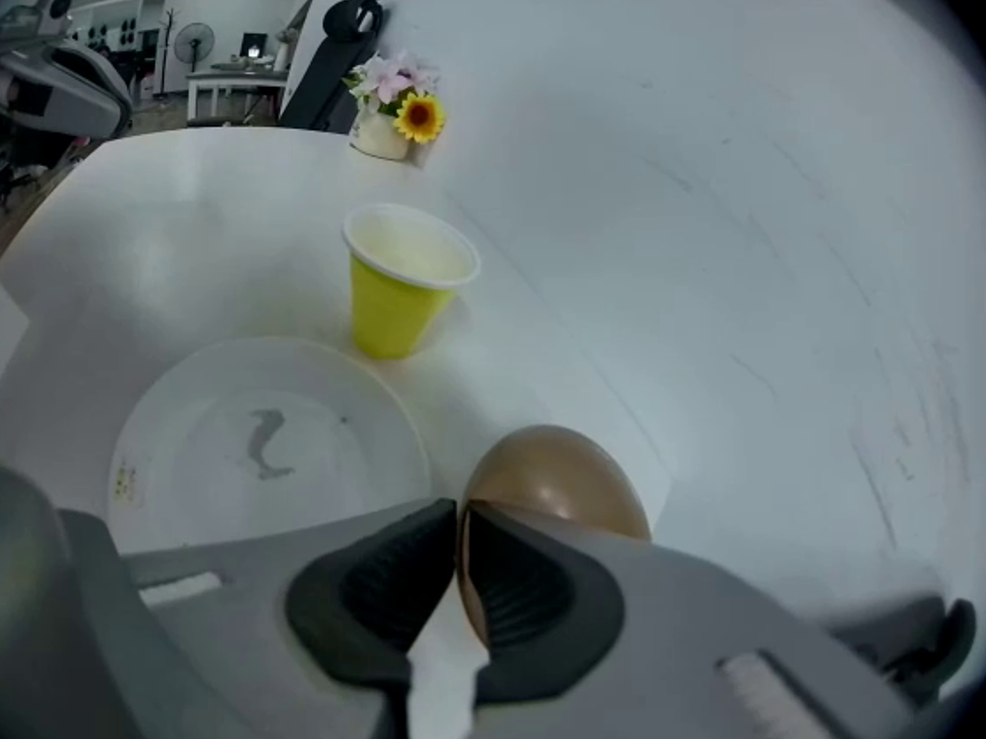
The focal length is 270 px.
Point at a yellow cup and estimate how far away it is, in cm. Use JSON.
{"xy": [413, 261], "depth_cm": 15.4}
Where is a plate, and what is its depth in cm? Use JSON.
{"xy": [260, 438], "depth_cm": 11.4}
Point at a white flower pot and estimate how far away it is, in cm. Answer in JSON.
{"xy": [374, 133], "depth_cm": 36.9}
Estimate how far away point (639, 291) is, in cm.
24.0
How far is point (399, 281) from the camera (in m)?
0.124
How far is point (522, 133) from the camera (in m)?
0.283
